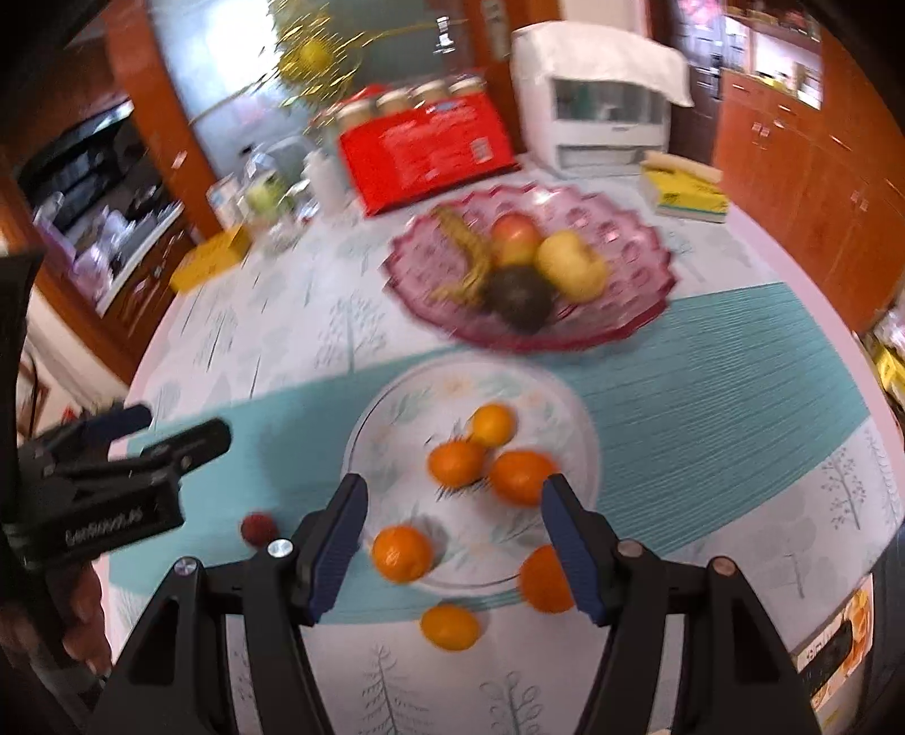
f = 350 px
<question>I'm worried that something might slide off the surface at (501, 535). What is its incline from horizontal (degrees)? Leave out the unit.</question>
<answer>0</answer>
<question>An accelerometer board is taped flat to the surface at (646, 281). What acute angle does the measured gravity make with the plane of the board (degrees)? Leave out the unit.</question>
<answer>43</answer>
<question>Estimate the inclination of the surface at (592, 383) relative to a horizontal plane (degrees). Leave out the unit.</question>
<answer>0</answer>
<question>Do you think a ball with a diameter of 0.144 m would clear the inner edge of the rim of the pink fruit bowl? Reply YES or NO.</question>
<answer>YES</answer>
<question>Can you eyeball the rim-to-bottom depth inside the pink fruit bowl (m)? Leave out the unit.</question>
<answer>0.065</answer>
